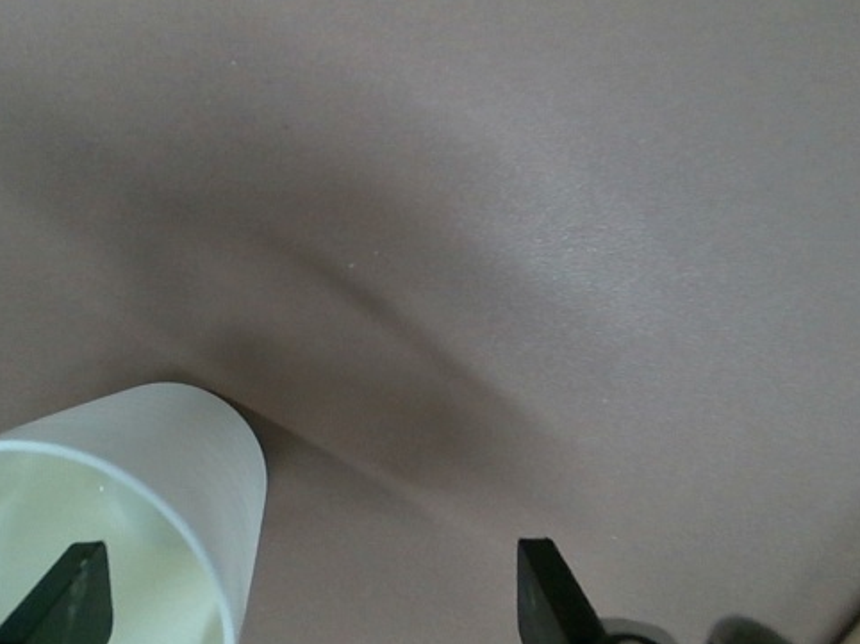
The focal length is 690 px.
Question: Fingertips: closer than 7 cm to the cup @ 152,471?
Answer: Yes

